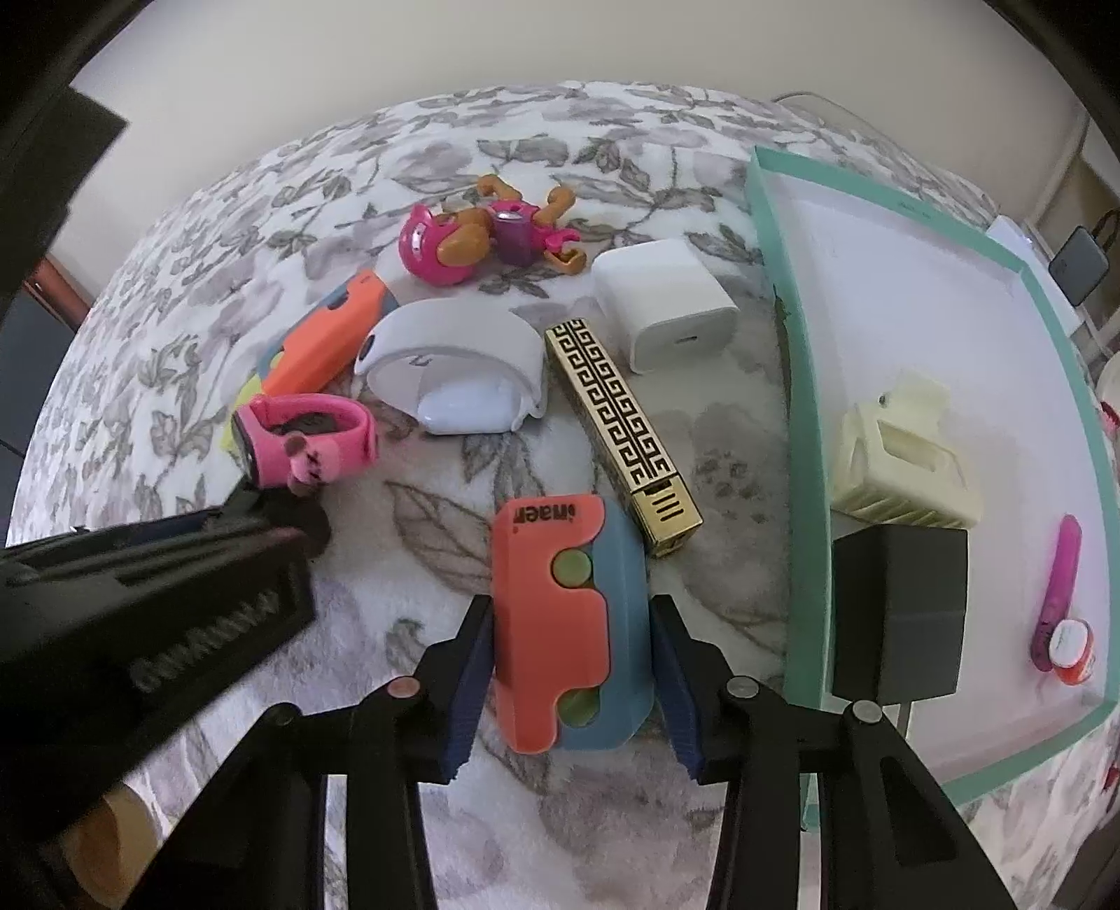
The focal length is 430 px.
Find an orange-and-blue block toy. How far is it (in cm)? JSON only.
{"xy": [573, 674], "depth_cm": 10.2}
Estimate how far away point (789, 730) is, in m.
0.062
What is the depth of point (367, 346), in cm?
12.1
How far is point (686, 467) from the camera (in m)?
0.140
